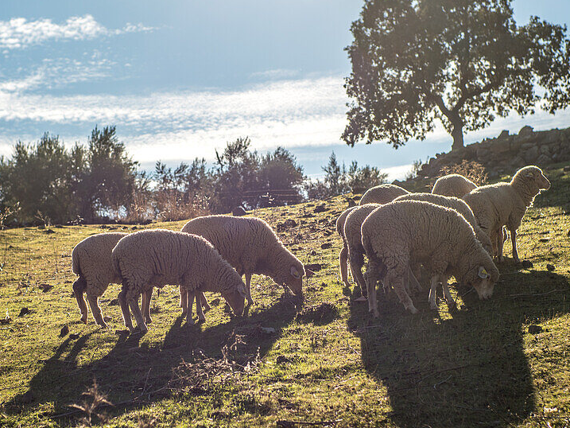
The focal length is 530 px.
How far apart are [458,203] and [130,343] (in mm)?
6741

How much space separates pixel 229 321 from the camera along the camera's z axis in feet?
33.7

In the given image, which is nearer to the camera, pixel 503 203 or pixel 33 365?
pixel 33 365

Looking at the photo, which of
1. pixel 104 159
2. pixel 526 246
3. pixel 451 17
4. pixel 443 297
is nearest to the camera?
pixel 443 297

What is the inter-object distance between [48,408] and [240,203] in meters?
35.6

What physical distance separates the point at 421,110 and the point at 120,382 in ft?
107

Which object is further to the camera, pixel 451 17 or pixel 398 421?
pixel 451 17

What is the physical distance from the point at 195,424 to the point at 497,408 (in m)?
3.15

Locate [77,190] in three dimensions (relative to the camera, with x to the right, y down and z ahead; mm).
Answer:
(-15931, -1787, 40475)

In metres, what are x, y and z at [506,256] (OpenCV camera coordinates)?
(4.86, 0.94, 11.67)

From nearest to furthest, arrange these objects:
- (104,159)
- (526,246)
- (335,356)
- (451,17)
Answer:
1. (335,356)
2. (526,246)
3. (451,17)
4. (104,159)

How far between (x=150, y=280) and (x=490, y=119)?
3153cm

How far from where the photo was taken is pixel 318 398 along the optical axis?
20.1ft

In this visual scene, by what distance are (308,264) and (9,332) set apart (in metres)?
7.07

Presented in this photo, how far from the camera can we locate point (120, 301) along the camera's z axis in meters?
9.79

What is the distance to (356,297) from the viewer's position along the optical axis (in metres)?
10.5

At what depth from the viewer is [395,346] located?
7.48 metres

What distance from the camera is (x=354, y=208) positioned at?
11.4 metres

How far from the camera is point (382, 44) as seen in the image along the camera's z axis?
36308 mm

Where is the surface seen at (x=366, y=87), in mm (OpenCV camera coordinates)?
(5708, -8867, 37502)

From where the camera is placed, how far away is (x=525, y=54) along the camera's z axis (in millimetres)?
33363

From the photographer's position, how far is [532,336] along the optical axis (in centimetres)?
675

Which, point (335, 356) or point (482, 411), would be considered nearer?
point (482, 411)
